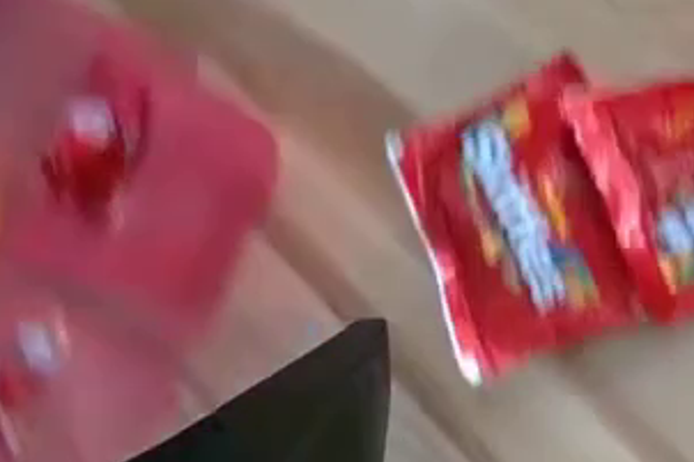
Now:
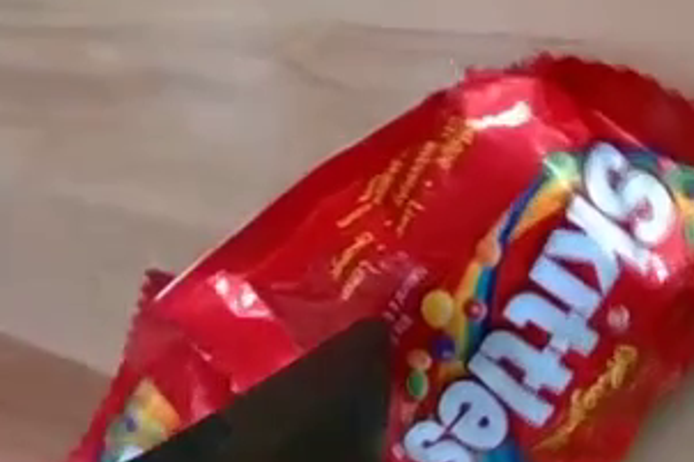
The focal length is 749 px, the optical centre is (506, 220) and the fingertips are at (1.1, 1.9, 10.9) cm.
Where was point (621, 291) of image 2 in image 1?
out of view
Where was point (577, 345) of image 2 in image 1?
out of view
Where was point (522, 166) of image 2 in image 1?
out of view
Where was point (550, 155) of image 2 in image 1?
out of view
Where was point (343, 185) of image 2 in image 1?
[689, 94]
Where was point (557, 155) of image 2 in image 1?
out of view
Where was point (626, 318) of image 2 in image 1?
out of view
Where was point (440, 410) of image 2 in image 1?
[688, 213]
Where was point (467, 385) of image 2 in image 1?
out of view
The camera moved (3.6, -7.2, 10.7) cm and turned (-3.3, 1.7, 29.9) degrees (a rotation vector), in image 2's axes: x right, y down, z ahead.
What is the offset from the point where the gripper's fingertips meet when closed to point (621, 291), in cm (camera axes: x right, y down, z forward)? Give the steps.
In image 1: out of view, so can't triangulate
Estimated depth ≈ 9.8 cm
Right of the camera = (x − centre x) × depth / focal length = (621 − 506) × 9.8 / 749 = 1.5 cm
Down from the camera = (y − centre y) × depth / focal length = (291 − 220) × 9.8 / 749 = 0.9 cm
Offset = (right, down, depth) − fingertips = (1.5, 0.9, 9.8) − (1.1, 1.9, 10.9) = (0.4, -1.0, -1.1) cm
Between the fingers? maybe
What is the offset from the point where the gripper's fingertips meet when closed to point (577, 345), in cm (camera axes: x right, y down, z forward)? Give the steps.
In image 1: out of view, so can't triangulate
Estimated depth ≈ 10.1 cm
Right of the camera = (x − centre x) × depth / focal length = (577 − 506) × 10.1 / 749 = 1.0 cm
Down from the camera = (y − centre y) × depth / focal length = (345 − 220) × 10.1 / 749 = 1.7 cm
Offset = (right, down, depth) − fingertips = (1.0, 1.7, 10.1) − (1.1, 1.9, 10.9) = (-0.1, -0.2, -0.8) cm
Between the fingers? yes
